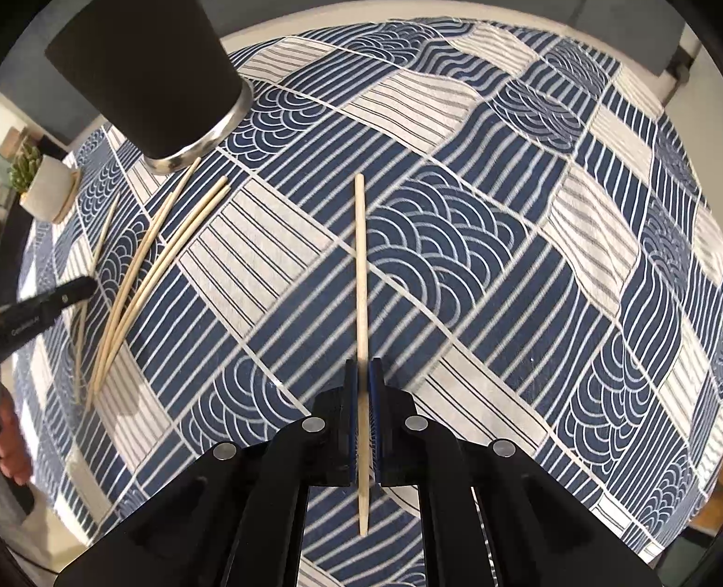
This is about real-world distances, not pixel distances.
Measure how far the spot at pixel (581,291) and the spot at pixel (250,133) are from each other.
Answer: 23.6 cm
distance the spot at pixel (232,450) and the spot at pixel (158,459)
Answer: 13.4 cm
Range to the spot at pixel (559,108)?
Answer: 15.3 cm
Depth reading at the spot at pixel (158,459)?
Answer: 12.7 cm
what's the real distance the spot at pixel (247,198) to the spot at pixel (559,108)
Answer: 24.8 cm
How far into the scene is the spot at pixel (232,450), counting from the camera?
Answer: 6.3 cm
